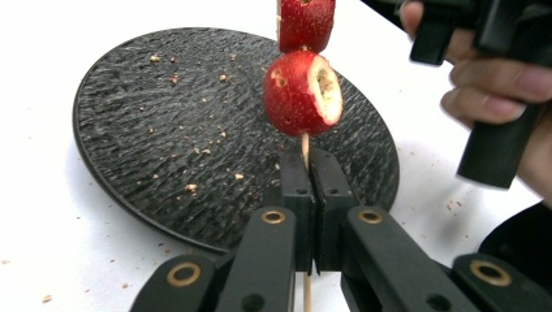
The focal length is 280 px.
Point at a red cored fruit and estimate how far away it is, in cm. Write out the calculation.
Location: (301, 89)
Edges: (302, 51), (302, 134)
Apparent size = 134 - 51 = 83 px
Real size ≈ 2.6 cm
Distance = focal length · real size / apparent size = 280 · 2.6 / 83 = 8.8 cm
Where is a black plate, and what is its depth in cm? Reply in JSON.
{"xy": [152, 121], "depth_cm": 16.9}
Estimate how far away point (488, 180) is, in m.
0.136
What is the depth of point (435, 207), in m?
0.213
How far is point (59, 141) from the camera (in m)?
0.156
